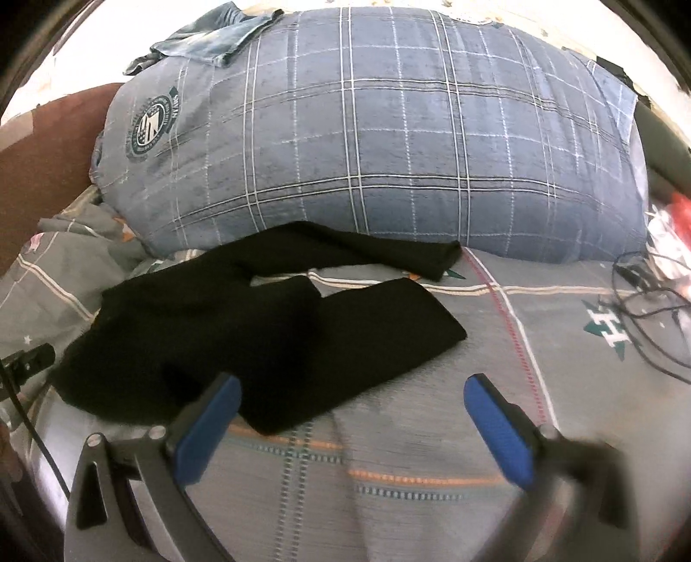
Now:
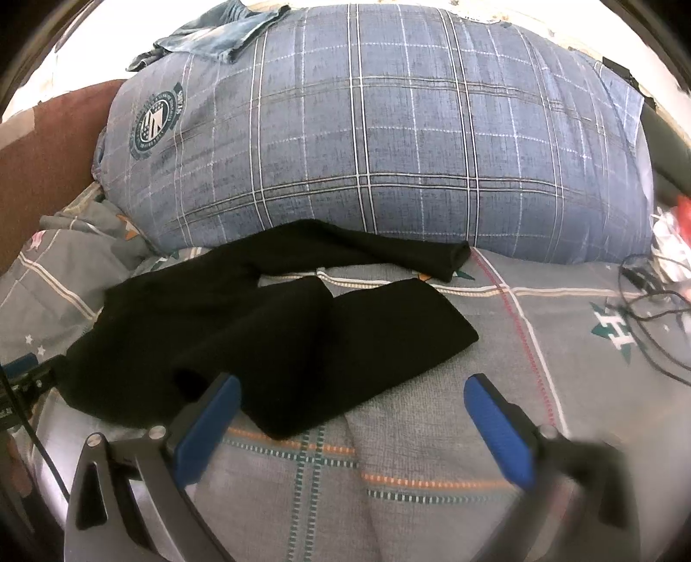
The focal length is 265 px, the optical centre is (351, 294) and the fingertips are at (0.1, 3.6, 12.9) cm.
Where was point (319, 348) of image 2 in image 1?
[308, 346]
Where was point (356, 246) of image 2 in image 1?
[348, 247]
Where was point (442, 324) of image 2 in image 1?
[430, 322]
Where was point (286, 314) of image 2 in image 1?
[274, 312]
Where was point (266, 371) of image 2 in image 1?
[254, 367]
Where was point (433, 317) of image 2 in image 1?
[421, 315]
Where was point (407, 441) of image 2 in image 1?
[392, 437]
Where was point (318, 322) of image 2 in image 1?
[306, 321]
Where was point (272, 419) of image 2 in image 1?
[261, 415]
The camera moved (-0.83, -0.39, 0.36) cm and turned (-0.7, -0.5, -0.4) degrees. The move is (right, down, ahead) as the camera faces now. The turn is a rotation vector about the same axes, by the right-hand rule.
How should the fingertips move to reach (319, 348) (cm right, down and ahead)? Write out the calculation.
Same point in image 1: (308, 346)
Lens distortion: small
Without the rotation = (308, 346) rotated by (0.7, 0.5, 0.4) degrees = (310, 342)
Parallax in x = 310 - 319 = -9 px, too small to triangulate
Depth ≈ 20.7 cm
Right of the camera = (x - centre x) * depth / focal length = (319 - 351) * 20.7 / 265 = -2.5 cm
Down from the camera = (y - centre y) * depth / focal length = (348 - 294) * 20.7 / 265 = 4.2 cm
Offset = (right, down, depth) - fingertips = (-2.5, 4.2, 20.7) - (0.1, 3.6, 12.9) = (-2.6, 0.6, 7.8) cm
Is that point where the fingertips would close? no
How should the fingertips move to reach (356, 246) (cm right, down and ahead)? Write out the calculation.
Same point in image 1: (348, 247)
Lens distortion: small
Without the rotation = (348, 247) rotated by (0.7, 0.5, 0.4) degrees = (351, 244)
Parallax in x = 351 - 356 = -5 px, too small to triangulate
Depth ≈ 34.5 cm
Right of the camera ≈ 0.8 cm
Down from the camera ≈ -6.3 cm
Offset = (right, down, depth) - fingertips = (0.8, -6.3, 34.5) - (0.1, 3.6, 12.9) = (0.7, -9.9, 21.6) cm
Is that point where the fingertips would close? no
